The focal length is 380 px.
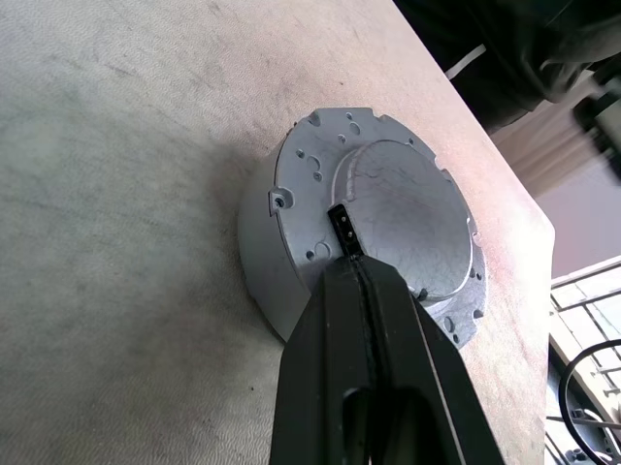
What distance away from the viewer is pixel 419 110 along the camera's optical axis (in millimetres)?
334

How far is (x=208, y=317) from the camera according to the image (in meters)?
0.112

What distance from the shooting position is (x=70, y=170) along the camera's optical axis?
10.5 centimetres

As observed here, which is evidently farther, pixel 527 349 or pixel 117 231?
pixel 527 349

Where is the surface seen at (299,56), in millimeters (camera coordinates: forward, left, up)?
(227, 7, 109)

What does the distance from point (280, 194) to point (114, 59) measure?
0.086 metres

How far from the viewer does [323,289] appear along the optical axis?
7.6 centimetres

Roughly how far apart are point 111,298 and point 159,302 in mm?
13

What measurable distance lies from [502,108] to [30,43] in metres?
0.802

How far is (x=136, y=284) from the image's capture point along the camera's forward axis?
0.338ft

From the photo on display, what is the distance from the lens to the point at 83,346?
8.9 centimetres

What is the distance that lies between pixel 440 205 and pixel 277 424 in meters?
0.102

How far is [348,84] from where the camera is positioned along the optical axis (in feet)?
0.841

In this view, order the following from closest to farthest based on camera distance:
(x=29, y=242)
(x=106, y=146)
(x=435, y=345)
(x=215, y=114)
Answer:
1. (x=435, y=345)
2. (x=29, y=242)
3. (x=106, y=146)
4. (x=215, y=114)

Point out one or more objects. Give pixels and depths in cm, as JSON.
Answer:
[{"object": "lid", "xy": [388, 218], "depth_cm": 11.6}, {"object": "motor housing", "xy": [260, 254], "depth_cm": 10.8}]

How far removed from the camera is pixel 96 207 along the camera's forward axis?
0.106 meters

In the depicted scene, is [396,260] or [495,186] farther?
[495,186]

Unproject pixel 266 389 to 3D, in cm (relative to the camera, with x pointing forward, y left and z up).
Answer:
(11.3, 1.3, -4.7)
